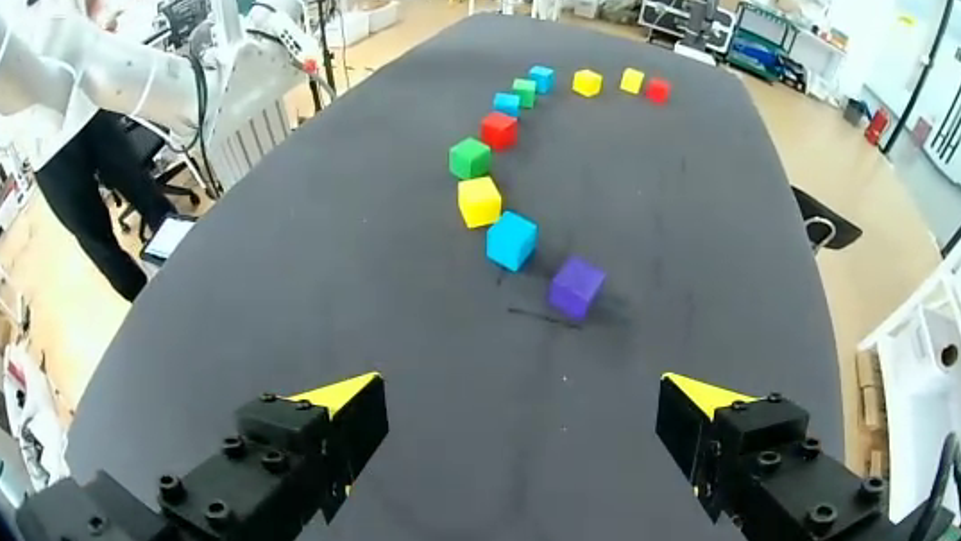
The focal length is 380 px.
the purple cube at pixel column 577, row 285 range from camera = 10.6 inches
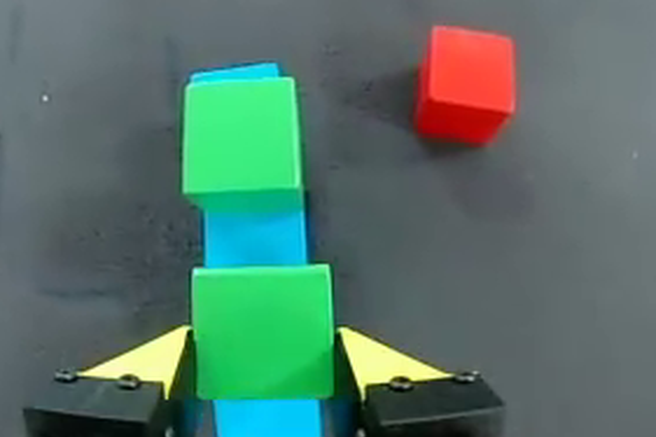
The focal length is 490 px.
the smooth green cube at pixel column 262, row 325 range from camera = 4.0 inches
